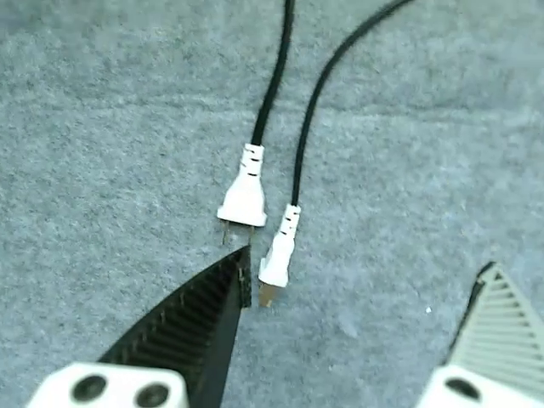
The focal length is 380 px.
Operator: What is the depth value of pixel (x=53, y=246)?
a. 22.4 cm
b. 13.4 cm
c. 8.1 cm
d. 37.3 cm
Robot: a. 22.4 cm
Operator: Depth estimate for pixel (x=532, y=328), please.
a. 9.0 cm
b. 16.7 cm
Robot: a. 9.0 cm
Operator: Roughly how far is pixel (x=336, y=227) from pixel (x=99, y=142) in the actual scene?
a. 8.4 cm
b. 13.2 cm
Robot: b. 13.2 cm
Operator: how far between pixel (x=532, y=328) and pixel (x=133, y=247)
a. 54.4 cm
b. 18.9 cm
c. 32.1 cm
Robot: b. 18.9 cm
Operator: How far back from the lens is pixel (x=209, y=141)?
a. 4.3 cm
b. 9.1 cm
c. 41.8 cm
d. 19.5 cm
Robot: d. 19.5 cm
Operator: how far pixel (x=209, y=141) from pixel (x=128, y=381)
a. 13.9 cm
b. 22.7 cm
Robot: a. 13.9 cm
